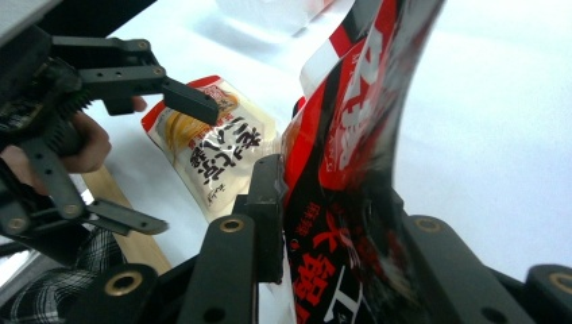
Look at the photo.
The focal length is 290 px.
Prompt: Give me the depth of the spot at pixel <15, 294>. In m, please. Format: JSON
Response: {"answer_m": 0.270}

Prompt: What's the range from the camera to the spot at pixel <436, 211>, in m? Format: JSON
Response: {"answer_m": 0.176}

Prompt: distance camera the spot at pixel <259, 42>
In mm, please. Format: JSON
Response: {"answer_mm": 326}

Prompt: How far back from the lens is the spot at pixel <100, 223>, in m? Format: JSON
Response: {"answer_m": 0.157}

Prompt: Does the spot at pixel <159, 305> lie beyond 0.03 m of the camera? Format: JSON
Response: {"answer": true}

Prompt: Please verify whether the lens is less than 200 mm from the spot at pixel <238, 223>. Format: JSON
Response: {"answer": true}

